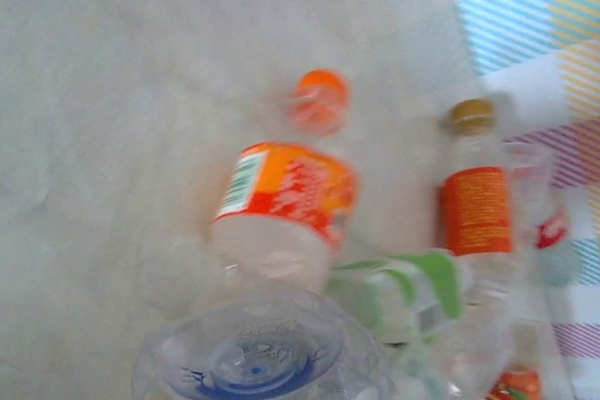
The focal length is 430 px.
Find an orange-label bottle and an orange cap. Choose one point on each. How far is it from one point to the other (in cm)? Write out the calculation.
Orange-label bottle: at (475, 193), depth ≈ 36.0 cm
Orange cap: at (321, 95), depth ≈ 22.9 cm
Offset in the image plane ≈ 14.6 cm
Depth offset = 36.0 − 22.9 = 13.1 cm
Distance = √(offset in the image plane² + depth offset²) = √(14.6² + 13.1²) = 19.6 cm
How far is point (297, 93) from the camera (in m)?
0.235
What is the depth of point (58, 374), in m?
0.153
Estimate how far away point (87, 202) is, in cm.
16.4
